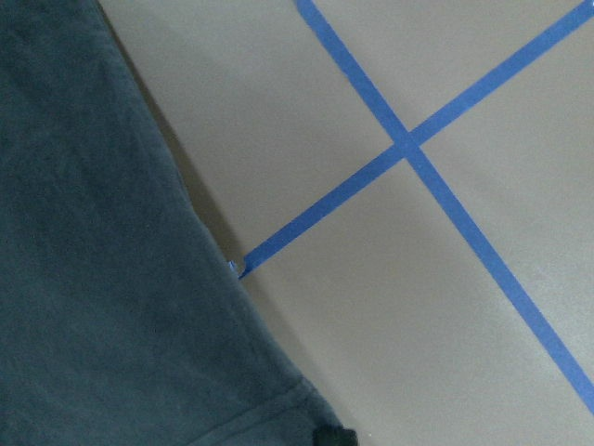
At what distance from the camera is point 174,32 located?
262 millimetres

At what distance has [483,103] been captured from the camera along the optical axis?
0.247m

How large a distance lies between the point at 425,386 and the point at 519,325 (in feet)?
0.216

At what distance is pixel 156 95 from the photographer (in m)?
0.266

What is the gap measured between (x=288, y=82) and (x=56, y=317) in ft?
0.632

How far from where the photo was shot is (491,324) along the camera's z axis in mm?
254

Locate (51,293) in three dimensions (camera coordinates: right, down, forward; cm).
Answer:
(-14.3, 4.1, 24.8)

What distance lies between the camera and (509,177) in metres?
0.248

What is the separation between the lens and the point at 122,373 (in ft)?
0.785

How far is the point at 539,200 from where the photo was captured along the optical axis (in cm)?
24.7

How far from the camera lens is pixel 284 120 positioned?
0.849 feet

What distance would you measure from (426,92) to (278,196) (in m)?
0.106

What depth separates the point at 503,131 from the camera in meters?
0.247

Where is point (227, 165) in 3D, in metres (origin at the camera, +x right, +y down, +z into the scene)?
(-0.043, -0.034, 0.264)

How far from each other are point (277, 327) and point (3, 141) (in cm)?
19.8

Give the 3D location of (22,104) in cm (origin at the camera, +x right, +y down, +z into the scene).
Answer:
(-16.4, -7.0, 25.5)

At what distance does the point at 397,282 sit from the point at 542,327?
0.286 feet

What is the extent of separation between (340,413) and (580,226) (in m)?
0.180
